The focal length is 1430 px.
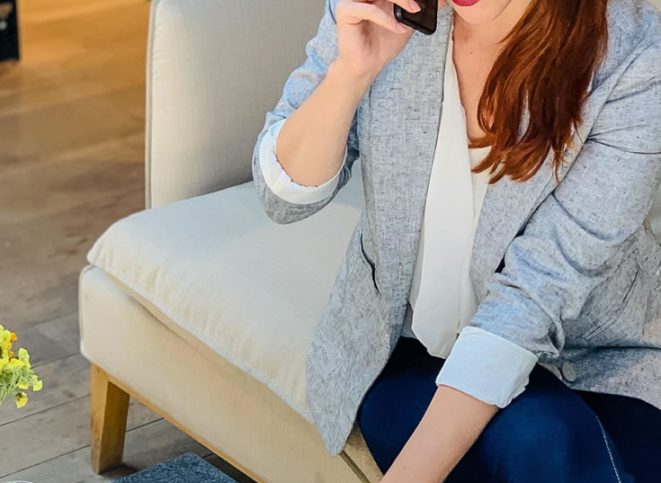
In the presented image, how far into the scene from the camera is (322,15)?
213 centimetres

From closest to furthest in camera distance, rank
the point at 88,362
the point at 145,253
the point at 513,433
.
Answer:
the point at 513,433 → the point at 145,253 → the point at 88,362

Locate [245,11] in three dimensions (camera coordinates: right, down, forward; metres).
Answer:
(-0.12, -0.33, 2.05)

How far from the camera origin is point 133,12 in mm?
4217

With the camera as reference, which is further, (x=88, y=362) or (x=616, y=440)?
(x=88, y=362)

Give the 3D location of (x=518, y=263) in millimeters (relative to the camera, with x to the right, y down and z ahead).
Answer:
(191, 23, 1450)

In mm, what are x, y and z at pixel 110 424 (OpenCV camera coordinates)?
(-323, 267, 2114)

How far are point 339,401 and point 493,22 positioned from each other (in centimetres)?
44

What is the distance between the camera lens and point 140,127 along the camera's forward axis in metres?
3.46

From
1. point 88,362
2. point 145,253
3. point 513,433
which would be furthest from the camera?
point 88,362

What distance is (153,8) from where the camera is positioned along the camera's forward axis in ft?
6.66

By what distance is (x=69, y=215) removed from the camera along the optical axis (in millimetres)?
2998

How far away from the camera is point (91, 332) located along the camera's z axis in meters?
2.05

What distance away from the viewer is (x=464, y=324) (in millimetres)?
1537

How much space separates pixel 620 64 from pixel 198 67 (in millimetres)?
747

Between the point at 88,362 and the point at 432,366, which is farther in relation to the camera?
the point at 88,362

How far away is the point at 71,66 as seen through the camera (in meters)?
3.82

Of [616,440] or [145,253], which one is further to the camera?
[145,253]

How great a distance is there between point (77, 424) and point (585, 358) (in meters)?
1.02

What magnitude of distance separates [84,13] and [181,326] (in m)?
2.54

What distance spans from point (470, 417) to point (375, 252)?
271 mm

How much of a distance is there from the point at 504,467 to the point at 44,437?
3.50 ft

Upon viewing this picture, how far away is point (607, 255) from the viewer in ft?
4.72
